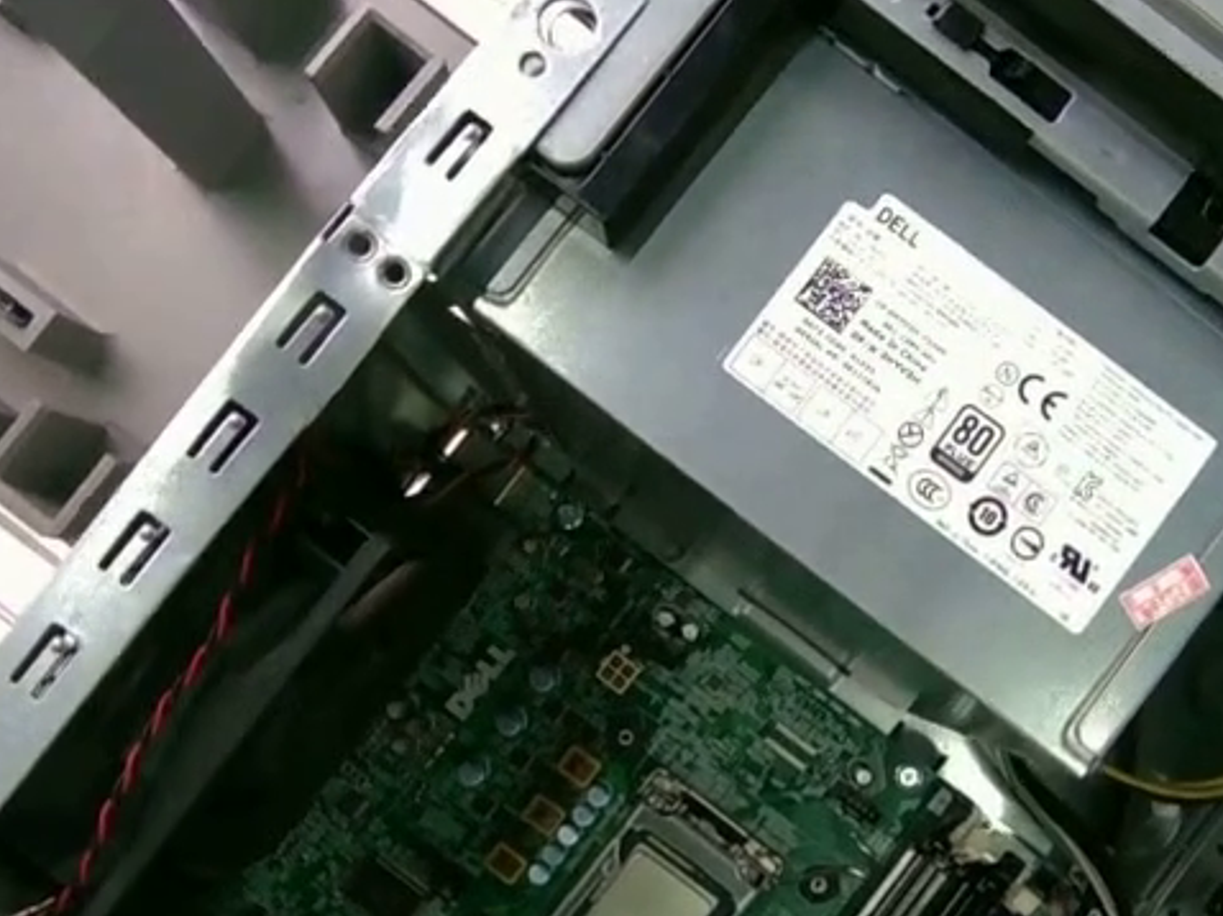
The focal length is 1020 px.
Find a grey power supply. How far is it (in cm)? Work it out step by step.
Pixel: (950, 454)
Edge pixels: (667, 217), (1199, 612)
Span in the image = sqrt((1199 - 667)^2 + (612 - 217)^2) = 663 px
True span ≈ 11.5 cm
Distance from the camera = focal length * true span / span in the image = 1020 * 11.5 / 663 = 17.7 cm
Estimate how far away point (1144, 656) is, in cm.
17.5
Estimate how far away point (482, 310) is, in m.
0.175
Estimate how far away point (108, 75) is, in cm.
26.3
